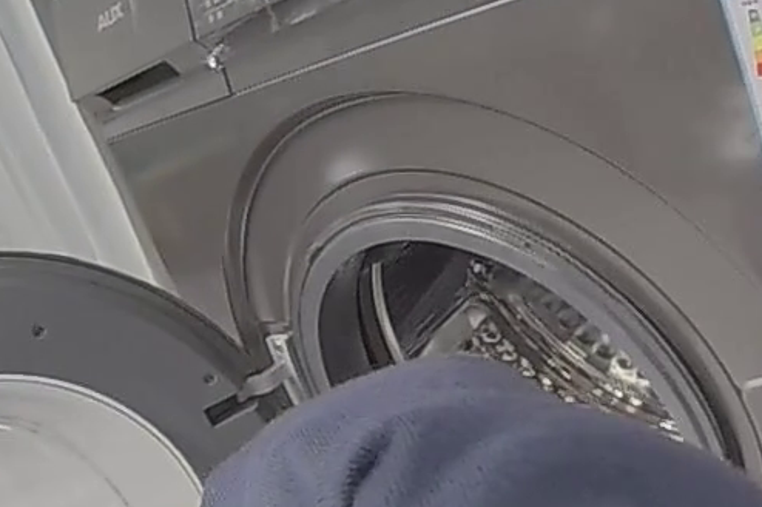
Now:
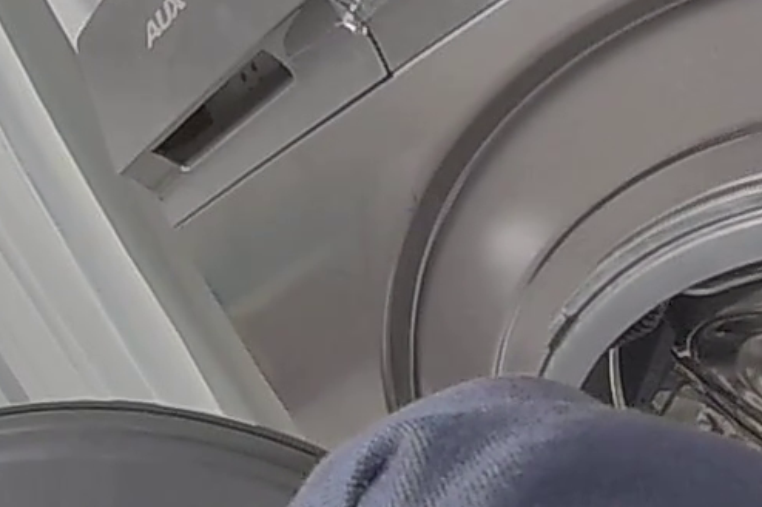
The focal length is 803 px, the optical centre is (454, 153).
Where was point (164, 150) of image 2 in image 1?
[104, 95]
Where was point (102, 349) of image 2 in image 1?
[53, 197]
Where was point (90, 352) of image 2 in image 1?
[41, 198]
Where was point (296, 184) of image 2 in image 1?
[181, 137]
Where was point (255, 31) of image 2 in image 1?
[162, 48]
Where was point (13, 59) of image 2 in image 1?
out of view
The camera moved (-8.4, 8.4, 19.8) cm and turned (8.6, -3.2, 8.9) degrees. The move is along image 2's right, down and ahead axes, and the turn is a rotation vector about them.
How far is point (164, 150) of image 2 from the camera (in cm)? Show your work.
Match in image 1: (104, 95)
Lens distortion: too large to triangulate
Depth ≈ 39.4 cm
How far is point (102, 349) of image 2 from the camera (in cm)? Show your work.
Match in image 1: (53, 197)
Lens distortion: too large to triangulate
Depth ≈ 154.6 cm
